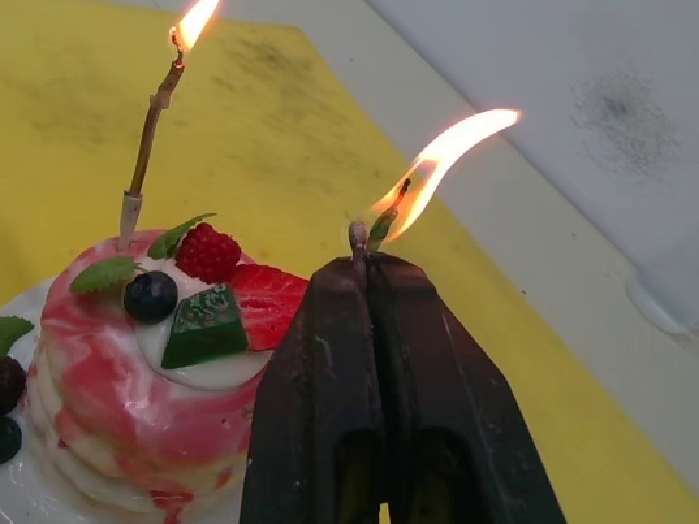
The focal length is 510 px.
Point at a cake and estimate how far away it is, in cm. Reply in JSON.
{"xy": [150, 438], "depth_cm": 13.5}
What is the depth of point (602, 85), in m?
0.58
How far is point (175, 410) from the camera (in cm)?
13.6
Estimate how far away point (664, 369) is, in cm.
44.9
